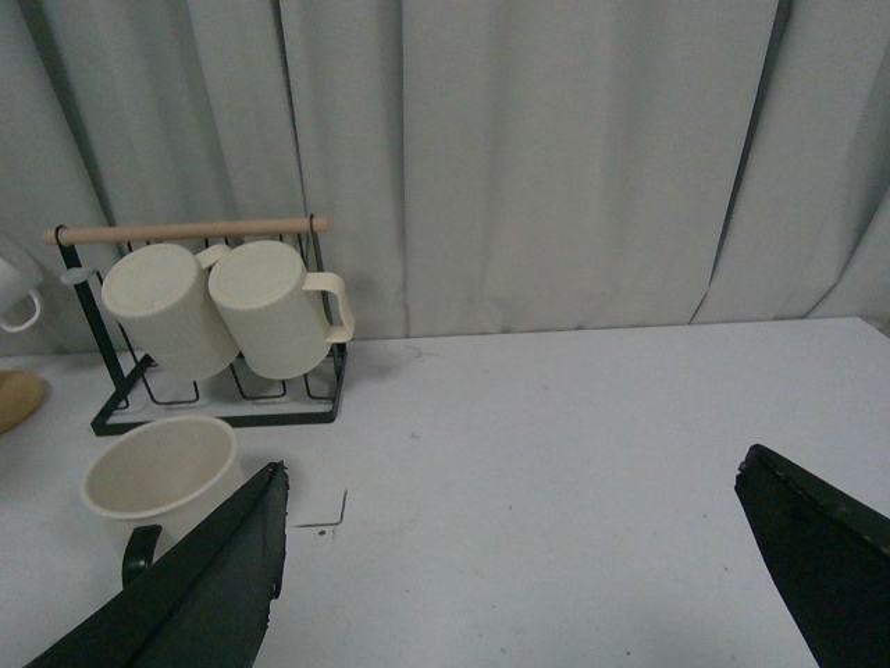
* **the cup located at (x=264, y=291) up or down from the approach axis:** down
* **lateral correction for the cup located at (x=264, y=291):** 5.9 inches to the left
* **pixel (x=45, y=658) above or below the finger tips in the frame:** below
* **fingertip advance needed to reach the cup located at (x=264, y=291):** 12.3 inches
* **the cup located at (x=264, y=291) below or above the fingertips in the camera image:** above
